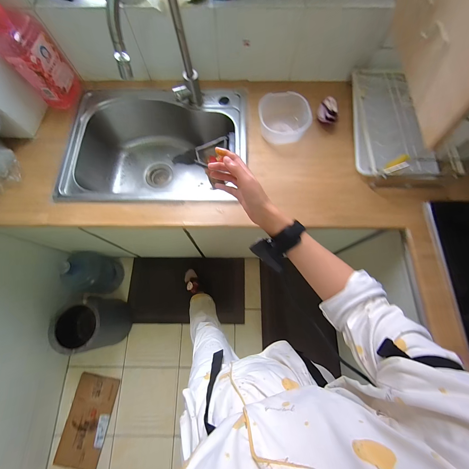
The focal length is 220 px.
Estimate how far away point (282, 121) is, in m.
0.657
